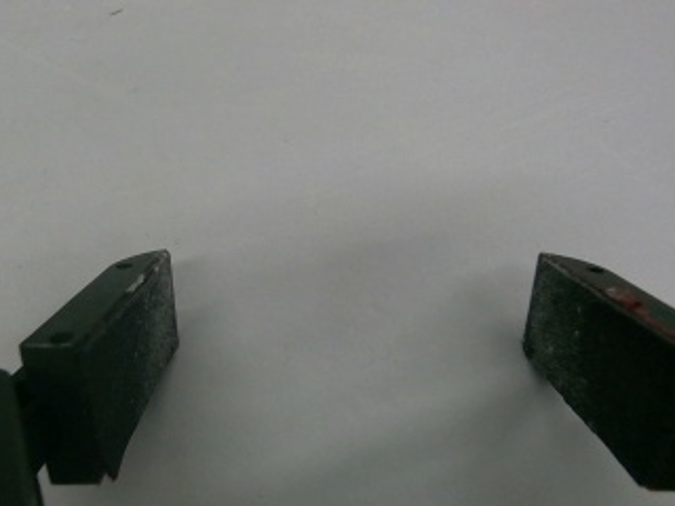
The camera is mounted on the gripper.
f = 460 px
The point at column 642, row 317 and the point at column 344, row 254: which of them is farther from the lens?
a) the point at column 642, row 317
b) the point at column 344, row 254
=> b) the point at column 344, row 254
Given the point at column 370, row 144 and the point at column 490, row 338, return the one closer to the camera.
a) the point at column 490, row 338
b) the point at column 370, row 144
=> a) the point at column 490, row 338
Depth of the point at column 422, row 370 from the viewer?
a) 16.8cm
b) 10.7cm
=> b) 10.7cm
